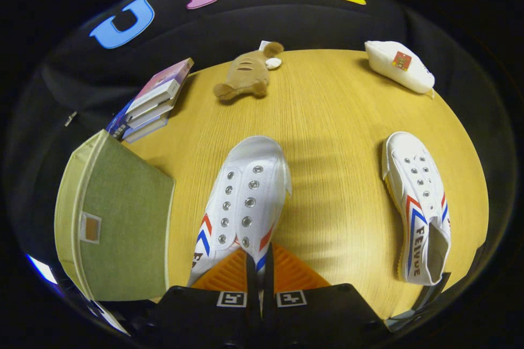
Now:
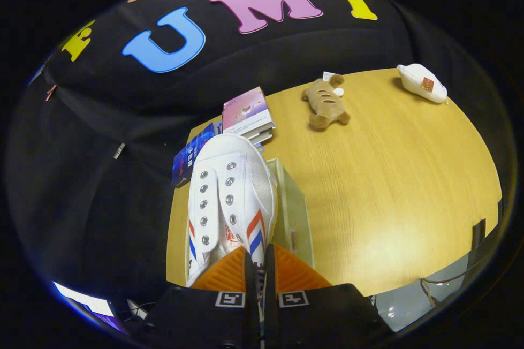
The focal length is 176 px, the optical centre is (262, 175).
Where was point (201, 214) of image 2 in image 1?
moved
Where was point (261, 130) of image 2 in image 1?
[159, 101]
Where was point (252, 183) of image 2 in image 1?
moved
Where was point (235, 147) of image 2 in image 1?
moved
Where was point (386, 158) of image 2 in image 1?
[295, 145]
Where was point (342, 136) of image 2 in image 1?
[249, 111]
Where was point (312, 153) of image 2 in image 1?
[204, 131]
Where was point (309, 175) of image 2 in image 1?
[188, 157]
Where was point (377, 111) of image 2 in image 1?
[314, 85]
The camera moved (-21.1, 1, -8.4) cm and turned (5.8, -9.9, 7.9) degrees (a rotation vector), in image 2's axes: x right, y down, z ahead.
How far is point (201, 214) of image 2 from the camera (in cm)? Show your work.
Same point in image 1: it moved, so can't triangulate
Depth ≈ 13.7 cm
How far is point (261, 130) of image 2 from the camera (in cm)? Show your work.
Same point in image 1: (159, 101)
Lens distortion: too large to triangulate
Depth ≈ 47.9 cm
